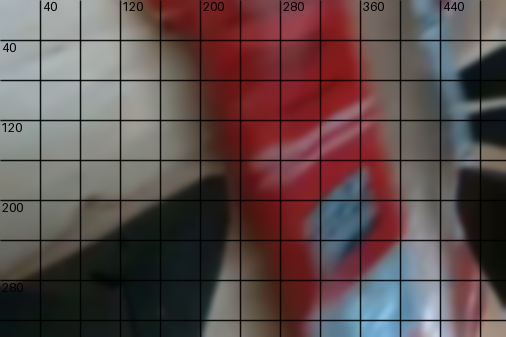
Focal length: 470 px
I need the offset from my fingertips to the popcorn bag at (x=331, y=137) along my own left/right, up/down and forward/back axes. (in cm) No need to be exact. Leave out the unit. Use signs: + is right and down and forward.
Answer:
(0, 0, 2)
